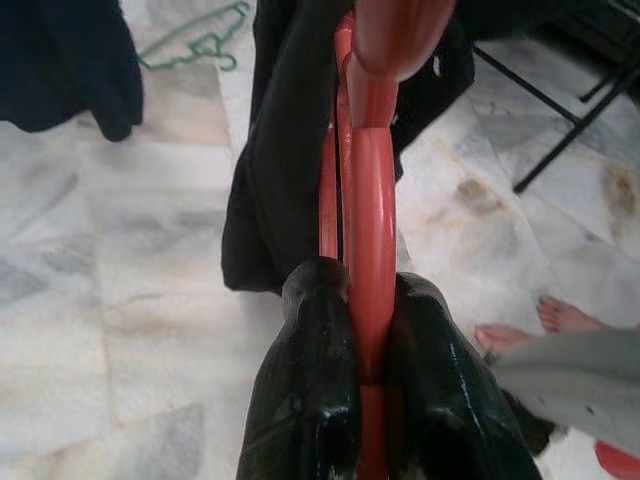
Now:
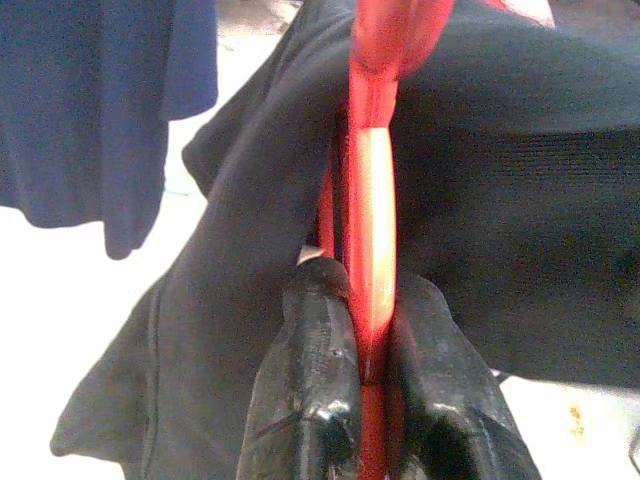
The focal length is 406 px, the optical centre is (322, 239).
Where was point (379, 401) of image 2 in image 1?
moved
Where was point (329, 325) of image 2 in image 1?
moved
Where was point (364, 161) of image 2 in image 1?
moved
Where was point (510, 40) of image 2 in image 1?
out of view
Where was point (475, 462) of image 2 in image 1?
on the gripper
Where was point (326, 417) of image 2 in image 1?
moved
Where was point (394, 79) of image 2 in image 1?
on the gripper
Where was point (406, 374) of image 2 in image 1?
on the gripper
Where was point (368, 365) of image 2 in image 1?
moved
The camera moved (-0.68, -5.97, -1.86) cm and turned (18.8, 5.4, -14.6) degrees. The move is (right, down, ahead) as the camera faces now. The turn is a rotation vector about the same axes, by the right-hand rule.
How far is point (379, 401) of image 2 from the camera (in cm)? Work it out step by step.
Same point in image 1: it moved, so can't triangulate
Estimated depth ≈ 7.2 cm
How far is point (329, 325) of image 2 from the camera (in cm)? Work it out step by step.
Same point in image 1: it moved, so can't triangulate
Estimated depth ≈ 6.9 cm
